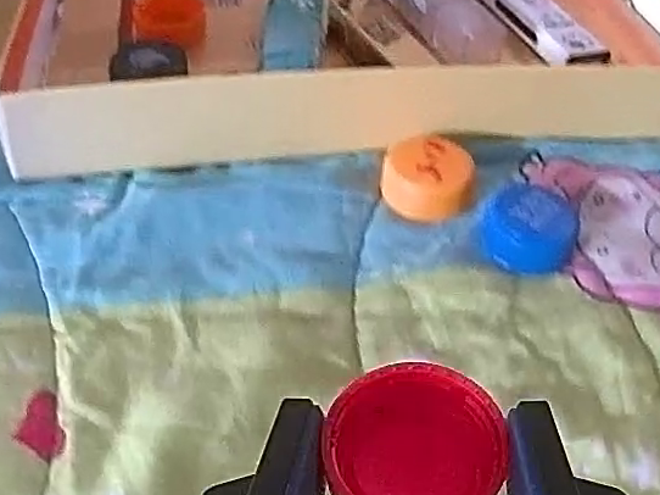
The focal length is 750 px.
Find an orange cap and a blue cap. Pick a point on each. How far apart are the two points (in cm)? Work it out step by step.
Orange cap: pixel (431, 177), depth ≈ 23.4 cm
Blue cap: pixel (527, 228), depth ≈ 22.1 cm
Gap in the image plane ≈ 3.2 cm
Depth gap = 23.4 − 22.1 = 1.3 cm
Straight-line distance = √(gap in the image plane² + depth gap²) = √(3.2² + 1.3²) = 3.5 cm
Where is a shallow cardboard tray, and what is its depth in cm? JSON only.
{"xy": [385, 118], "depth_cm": 24.8}
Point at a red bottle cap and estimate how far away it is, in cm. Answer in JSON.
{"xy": [418, 468], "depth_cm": 11.5}
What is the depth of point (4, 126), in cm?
20.6
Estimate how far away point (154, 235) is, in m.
0.212
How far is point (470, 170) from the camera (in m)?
0.240
